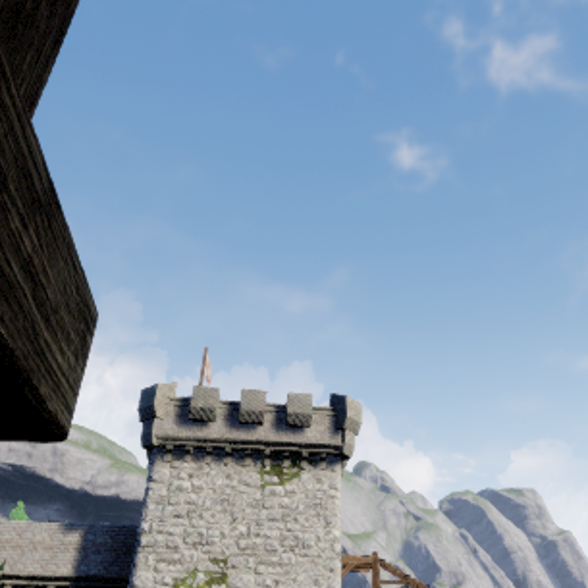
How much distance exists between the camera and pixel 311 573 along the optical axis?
96.7 feet

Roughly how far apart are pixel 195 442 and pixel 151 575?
6.56 meters

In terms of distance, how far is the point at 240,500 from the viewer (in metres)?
31.2

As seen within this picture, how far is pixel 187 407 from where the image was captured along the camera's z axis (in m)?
33.3

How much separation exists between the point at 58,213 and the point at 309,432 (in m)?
32.7

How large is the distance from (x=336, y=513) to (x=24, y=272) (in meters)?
32.3

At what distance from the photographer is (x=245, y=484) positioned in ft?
104

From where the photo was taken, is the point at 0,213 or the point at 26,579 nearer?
the point at 0,213

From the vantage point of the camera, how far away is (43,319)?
3.82 feet

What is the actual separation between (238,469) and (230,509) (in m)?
2.08

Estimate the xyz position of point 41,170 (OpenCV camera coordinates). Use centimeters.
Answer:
(-42, -21, 110)

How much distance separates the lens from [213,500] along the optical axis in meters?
31.2

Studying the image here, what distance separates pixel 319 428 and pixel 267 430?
280cm

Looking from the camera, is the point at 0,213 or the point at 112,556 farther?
the point at 112,556

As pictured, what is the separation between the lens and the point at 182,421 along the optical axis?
108 ft

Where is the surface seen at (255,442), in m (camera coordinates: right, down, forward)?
(-1.87, 7.92, 32.52)

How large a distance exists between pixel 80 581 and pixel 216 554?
7.16 meters

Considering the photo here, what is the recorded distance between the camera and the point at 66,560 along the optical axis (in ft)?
103

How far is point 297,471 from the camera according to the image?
32.2 metres

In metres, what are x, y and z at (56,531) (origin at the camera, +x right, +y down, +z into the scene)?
(-11.89, 12.20, 32.29)
